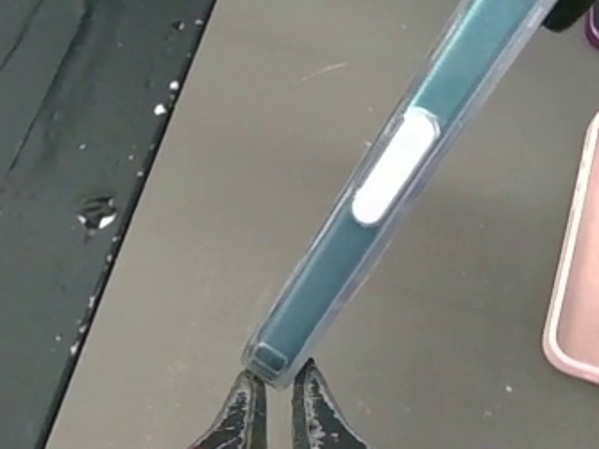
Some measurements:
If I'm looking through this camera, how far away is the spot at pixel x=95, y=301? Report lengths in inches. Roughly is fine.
Somewhere near 13in.
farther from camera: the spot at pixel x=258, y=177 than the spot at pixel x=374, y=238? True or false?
True.
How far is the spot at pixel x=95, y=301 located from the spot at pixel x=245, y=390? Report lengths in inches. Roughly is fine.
Around 8in.
